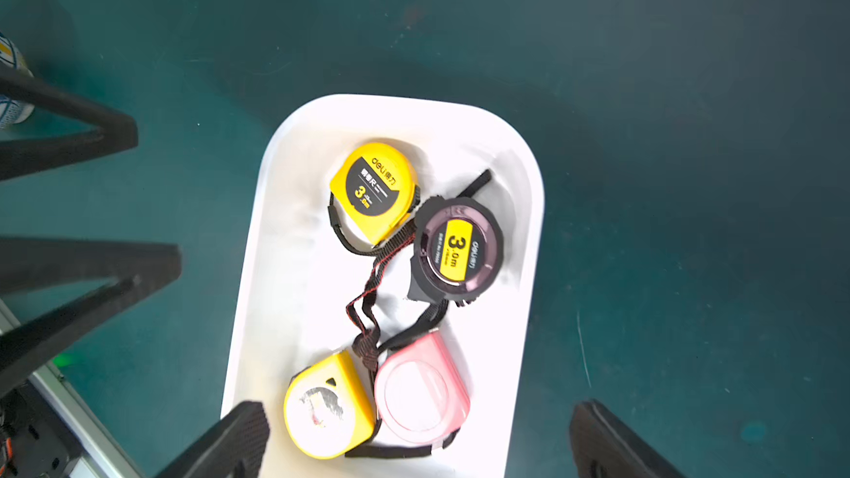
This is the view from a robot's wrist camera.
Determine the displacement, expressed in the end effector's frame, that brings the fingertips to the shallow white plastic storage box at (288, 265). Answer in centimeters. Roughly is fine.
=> left by 9, down by 3 and forward by 13
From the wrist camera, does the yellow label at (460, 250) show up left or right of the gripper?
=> right
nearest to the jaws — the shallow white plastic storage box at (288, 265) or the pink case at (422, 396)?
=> pink case
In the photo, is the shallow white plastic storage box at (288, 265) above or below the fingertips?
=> above
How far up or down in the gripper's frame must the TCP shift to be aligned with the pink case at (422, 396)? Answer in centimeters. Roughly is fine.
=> down by 10
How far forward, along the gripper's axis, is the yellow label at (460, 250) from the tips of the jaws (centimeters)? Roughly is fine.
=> 11
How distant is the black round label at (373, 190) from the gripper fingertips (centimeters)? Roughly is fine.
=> 15
